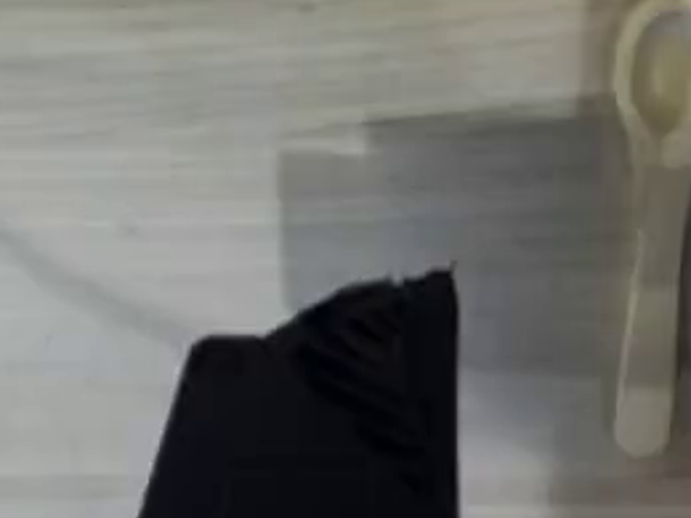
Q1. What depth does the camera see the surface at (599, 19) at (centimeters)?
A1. 19.4cm

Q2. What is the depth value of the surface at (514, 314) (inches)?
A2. 8.8in

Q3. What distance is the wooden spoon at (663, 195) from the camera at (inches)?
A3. 8.1in

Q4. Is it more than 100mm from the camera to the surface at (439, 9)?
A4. Yes

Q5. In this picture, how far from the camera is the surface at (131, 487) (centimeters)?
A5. 26.0cm

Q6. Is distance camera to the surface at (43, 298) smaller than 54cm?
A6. Yes

